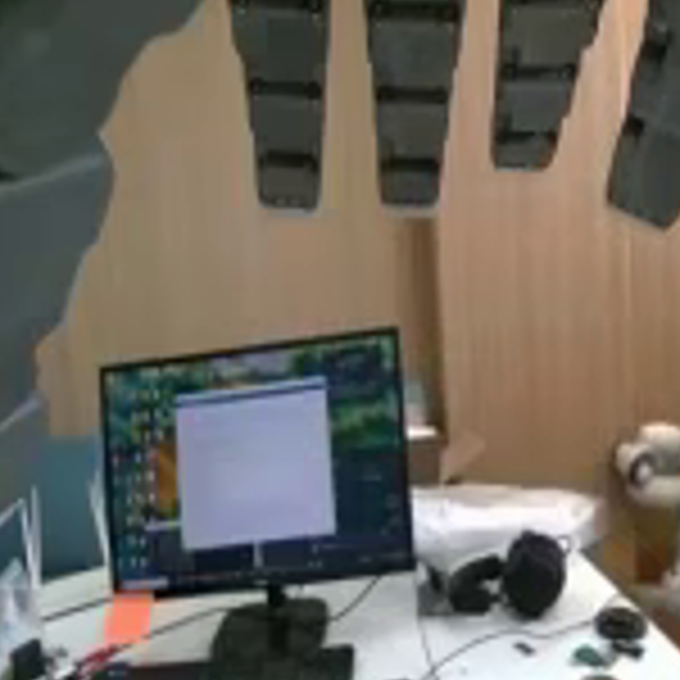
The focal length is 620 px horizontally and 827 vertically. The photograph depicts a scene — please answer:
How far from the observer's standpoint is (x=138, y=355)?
2.729 m

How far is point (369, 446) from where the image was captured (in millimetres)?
1070

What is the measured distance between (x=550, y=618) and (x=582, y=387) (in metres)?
1.749

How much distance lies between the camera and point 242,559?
3.556ft

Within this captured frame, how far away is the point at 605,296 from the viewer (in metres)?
2.614

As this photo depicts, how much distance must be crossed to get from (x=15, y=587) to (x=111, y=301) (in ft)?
5.544

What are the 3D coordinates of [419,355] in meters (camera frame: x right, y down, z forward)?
(0.361, 0.056, 2.804)

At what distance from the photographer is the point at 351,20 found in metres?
2.759

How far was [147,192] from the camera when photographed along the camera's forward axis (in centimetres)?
272.0

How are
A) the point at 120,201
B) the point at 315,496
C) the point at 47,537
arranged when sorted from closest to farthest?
the point at 315,496 < the point at 47,537 < the point at 120,201

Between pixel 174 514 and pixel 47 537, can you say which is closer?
pixel 174 514

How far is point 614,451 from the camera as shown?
263.0 cm

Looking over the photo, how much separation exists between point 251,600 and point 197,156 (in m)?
1.853

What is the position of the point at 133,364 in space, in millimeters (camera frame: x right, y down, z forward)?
(-366, 35, 1133)

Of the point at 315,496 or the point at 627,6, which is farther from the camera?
the point at 627,6

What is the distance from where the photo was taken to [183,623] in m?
1.188

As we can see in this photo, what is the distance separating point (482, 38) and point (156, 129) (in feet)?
4.577
